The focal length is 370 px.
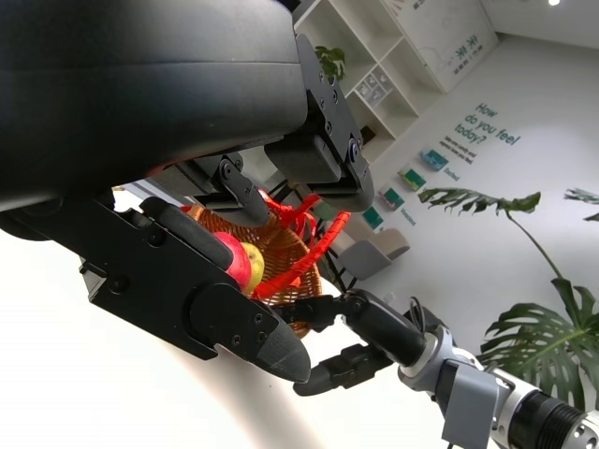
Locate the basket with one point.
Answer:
(283, 245)

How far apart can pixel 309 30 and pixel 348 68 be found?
586 millimetres

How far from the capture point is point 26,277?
0.933ft

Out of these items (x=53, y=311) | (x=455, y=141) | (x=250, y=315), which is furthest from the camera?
(x=455, y=141)

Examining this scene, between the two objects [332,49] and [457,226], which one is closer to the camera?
[457,226]

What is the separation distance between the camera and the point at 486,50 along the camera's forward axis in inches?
145.46

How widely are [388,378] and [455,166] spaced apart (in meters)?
3.034

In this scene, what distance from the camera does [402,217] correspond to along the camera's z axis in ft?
11.439

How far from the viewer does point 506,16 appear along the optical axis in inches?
129.19

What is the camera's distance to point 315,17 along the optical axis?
3.561 meters

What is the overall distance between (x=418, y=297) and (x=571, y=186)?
133.9 centimetres

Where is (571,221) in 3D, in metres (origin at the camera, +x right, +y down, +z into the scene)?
(1.784, -0.023, 2.457)

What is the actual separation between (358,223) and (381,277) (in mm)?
613

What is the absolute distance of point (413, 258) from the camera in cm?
319.5

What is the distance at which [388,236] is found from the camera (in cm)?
308.3

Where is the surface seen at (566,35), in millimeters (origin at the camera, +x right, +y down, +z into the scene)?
(2096, -1519, 2938)

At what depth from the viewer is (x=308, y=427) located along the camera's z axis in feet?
1.311

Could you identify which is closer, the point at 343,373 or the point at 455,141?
the point at 343,373
